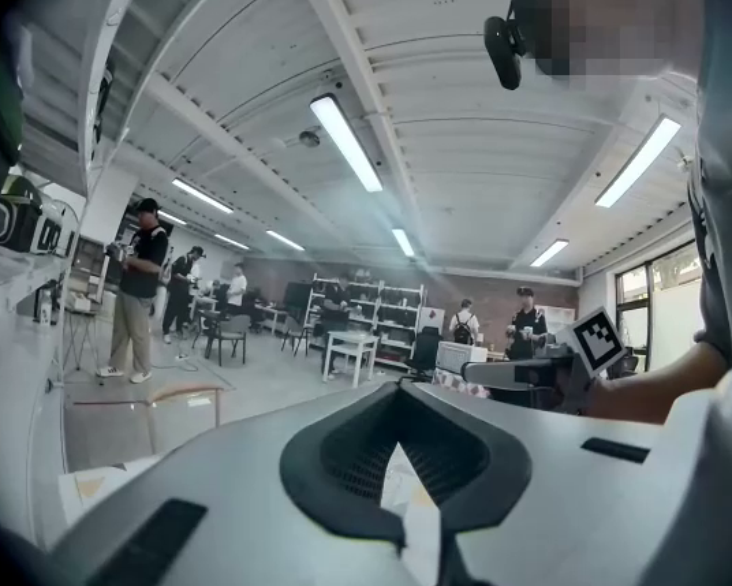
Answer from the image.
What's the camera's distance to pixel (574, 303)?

321.6 centimetres

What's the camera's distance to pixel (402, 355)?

444.5 centimetres

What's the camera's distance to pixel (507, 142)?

134.6 centimetres

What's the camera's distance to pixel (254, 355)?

347.9 centimetres

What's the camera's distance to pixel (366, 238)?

468.5 centimetres

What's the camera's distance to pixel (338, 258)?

514.8 centimetres

